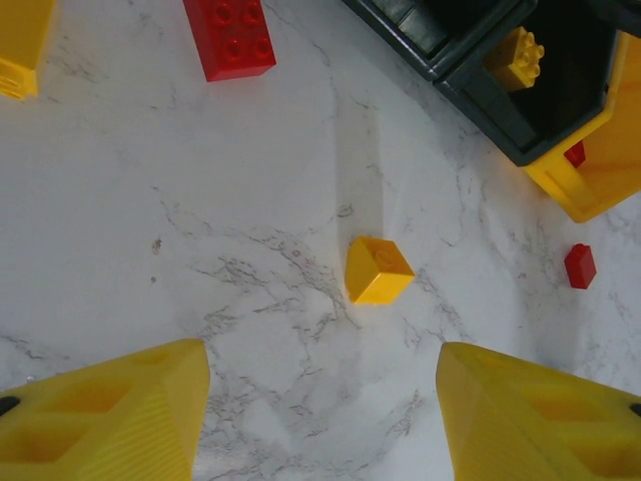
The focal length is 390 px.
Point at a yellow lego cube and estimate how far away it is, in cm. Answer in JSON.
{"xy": [379, 273], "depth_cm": 22.9}
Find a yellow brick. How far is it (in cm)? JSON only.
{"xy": [25, 19], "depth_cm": 13.1}
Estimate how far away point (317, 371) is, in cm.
24.4
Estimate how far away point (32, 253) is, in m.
0.160
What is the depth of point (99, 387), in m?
0.071
